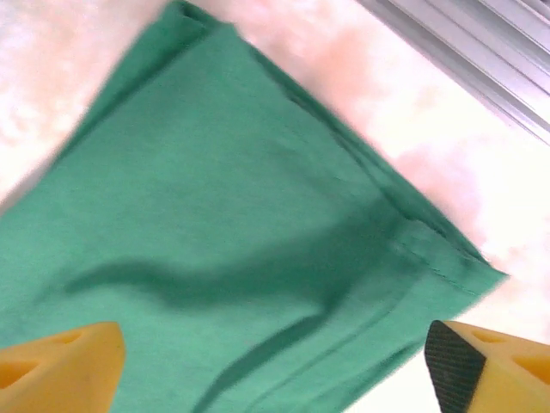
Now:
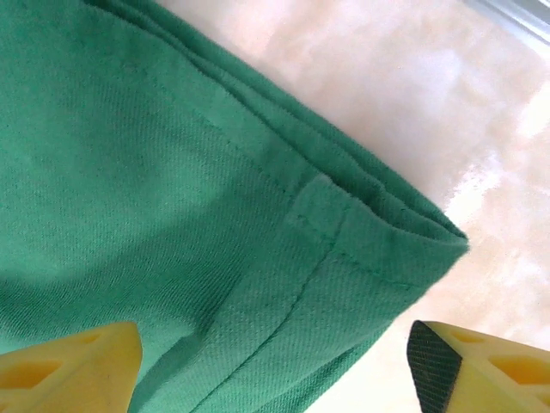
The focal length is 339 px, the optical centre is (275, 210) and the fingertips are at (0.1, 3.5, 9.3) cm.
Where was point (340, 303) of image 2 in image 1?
[427, 300]
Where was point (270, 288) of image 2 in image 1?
[381, 286]
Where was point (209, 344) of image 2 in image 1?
[327, 322]
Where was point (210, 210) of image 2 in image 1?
[327, 232]
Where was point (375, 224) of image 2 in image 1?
[456, 254]
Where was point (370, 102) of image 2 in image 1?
[438, 178]
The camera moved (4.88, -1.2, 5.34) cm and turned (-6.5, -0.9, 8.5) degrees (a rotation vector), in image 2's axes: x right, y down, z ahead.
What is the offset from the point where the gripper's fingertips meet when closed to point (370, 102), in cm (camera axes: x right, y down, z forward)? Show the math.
Match in image 1: (438, 178)
Lens distortion: small
Without the rotation = (438, 178) rotated by (6.5, 0.9, -8.5) degrees = (439, 113)
Shift in x = 439 − 370 = 69 px
Pixels from centre = 439 − 275 = 164 px
Depth = (focal length × move right − pixels from centre × move ahead) / shift = (339 × 4.88 − 164 × 5.34) / 69 = (1654.32 − 875.76) / 69 = 778.56 / 69 = 11.3 cm
Right of the camera = (x − centre x) × depth / focal length = (370 − 275) × 11.3 / 339 = 3.2 cm
Down from the camera = (y − centre y) × depth / focal length = (102 − 210) × 11.3 / 339 = -3.6 cm
Offset = (right, down, depth) − fingertips = (3.2, -3.6, 11.3) − (0.1, 3.5, 9.3) = (3.1, -7.1, 2.0) cm
If I closed now, would that point be between the fingertips? no
